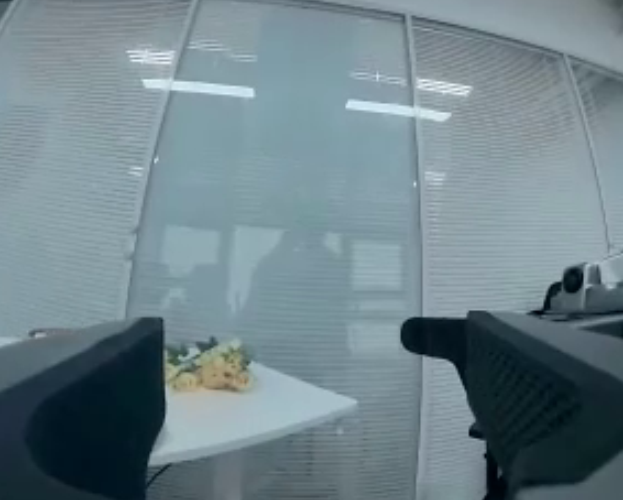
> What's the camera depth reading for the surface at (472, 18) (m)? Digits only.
1.40
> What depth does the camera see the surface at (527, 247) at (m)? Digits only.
1.33
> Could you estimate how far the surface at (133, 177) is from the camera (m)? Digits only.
1.17
